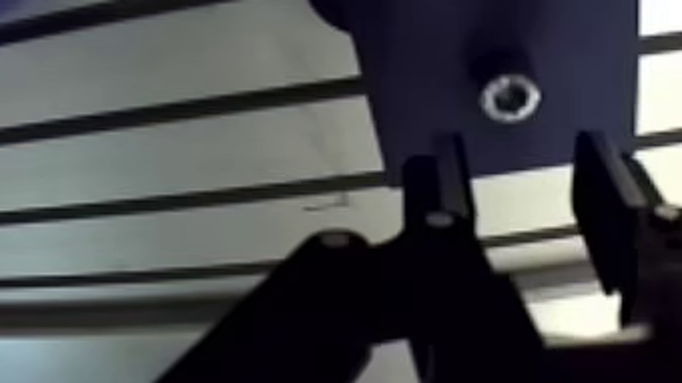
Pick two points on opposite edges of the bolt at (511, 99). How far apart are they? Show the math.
Actual size ~ 1.6 cm
Edges: (480, 99), (540, 99)
Size in the image = 540 - 480 = 60 px
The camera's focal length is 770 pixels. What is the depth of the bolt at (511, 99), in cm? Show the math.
Depth = focal length * actual size / size in the image = 770 * 1.6 / 60 = 20.5 cm
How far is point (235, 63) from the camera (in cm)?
28.7
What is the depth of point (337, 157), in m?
0.316
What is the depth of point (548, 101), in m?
0.207
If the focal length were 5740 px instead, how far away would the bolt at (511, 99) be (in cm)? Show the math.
Depth = focal length * actual size / size in the image = 5740 * 1.6 / 60 = 153.1 cm
